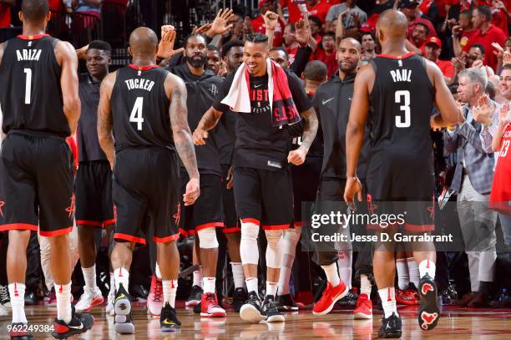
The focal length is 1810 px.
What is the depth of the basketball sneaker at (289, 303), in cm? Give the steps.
Opposite edges: (277, 304), (296, 304)
True size across the view ~ 19.4 cm
Apparent size = 296 - 277 = 19 px
Depth = focal length * true size / apparent size = 1810 * 19.4 / 19 = 1848.1 cm
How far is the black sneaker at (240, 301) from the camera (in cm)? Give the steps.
Opposite edges: (239, 287), (238, 312)
True size across the view ~ 24.5 cm
Apparent size = sqrt((239 - 238)**2 + (312 - 287)**2) = 25 px
Depth = focal length * true size / apparent size = 1810 * 24.5 / 25 = 1773.8 cm
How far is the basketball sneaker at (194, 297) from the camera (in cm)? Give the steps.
Opposite edges: (198, 285), (193, 311)
True size across the view ~ 26.6 cm
Apparent size = sqrt((198 - 193)**2 + (311 - 285)**2) = 26 px
Depth = focal length * true size / apparent size = 1810 * 26.6 / 26 = 1851.8 cm
